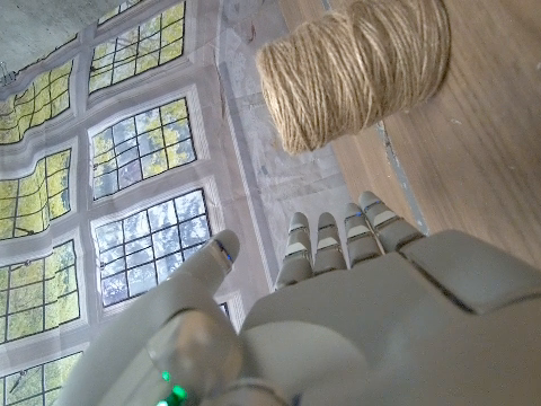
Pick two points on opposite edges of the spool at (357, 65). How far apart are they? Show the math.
Real span ≈ 10.8 cm
Edges: (268, 106), (449, 23)
Span in the image = sqrt((449 - 268)^2 + (106 - 23)^2) = 199 px
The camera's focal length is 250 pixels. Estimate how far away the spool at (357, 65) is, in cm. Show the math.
Distance = focal length * real span / span in the image = 250 * 10.8 / 199 = 13.6 cm
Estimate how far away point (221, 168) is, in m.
0.557
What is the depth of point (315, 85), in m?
0.139
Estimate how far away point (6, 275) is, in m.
0.610
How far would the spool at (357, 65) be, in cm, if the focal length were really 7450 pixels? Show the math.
Distance = focal length * real span / span in the image = 7450 * 10.8 / 199 = 404.3 cm
